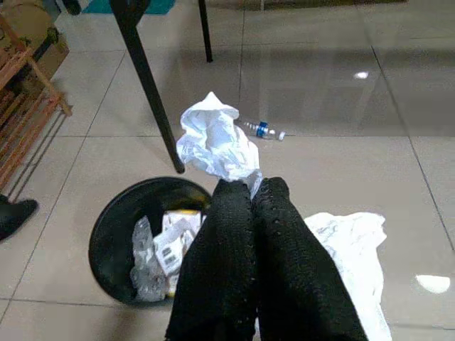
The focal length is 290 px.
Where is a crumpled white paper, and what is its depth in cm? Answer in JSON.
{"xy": [214, 142], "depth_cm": 8.7}
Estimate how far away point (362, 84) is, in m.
1.03
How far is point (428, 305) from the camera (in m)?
0.64
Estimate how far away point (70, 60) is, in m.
1.28
